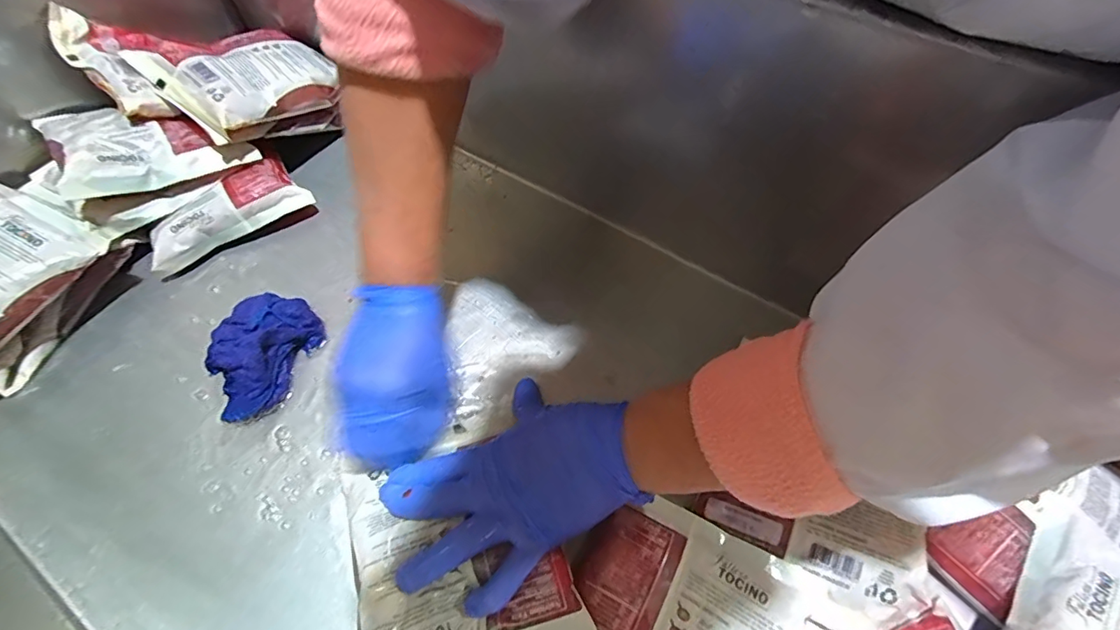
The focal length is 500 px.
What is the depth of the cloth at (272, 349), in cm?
39.1
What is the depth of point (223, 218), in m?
0.44
